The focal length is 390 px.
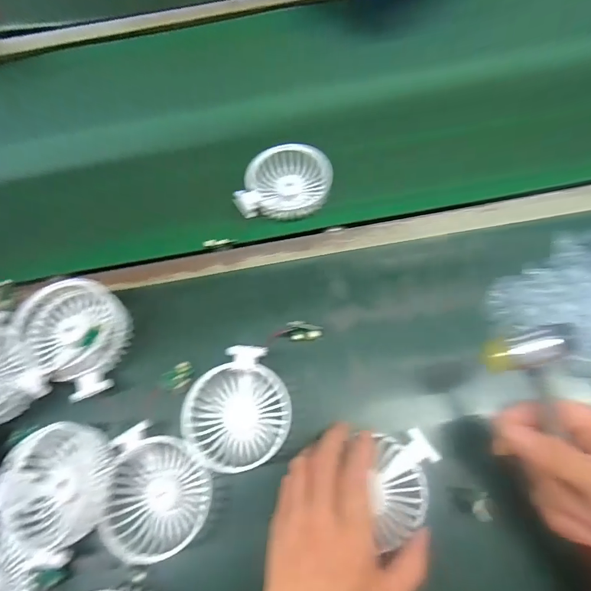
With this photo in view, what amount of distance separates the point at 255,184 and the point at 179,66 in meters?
0.441

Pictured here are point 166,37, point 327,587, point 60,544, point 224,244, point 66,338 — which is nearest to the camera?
point 327,587

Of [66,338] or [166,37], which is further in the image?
[166,37]

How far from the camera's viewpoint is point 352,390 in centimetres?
38.3

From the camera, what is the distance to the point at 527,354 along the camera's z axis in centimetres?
27.0

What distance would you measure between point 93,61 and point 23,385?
1.920ft

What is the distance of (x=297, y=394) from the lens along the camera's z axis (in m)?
0.381

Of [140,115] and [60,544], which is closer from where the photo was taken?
[60,544]

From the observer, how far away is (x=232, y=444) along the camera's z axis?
358mm

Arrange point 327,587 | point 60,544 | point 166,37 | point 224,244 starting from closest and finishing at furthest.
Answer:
point 327,587 → point 60,544 → point 224,244 → point 166,37

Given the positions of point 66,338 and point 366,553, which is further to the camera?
point 66,338

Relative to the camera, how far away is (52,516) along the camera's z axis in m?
0.317

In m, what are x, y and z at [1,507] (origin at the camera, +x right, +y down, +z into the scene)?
(-0.231, 0.167, 0.311)

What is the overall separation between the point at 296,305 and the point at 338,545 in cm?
21.8

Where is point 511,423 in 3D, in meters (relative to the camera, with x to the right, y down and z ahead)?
(0.151, 0.089, 0.276)

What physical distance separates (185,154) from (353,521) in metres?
0.658

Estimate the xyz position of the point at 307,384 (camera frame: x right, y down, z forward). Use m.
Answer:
(0.011, 0.086, 0.384)

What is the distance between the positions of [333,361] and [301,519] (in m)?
0.148

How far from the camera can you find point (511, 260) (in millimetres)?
406

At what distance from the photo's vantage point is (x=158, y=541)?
33.5cm

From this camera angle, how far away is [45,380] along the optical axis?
341 mm

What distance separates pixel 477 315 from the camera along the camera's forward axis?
15.21 inches

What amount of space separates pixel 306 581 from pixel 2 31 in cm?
80.8
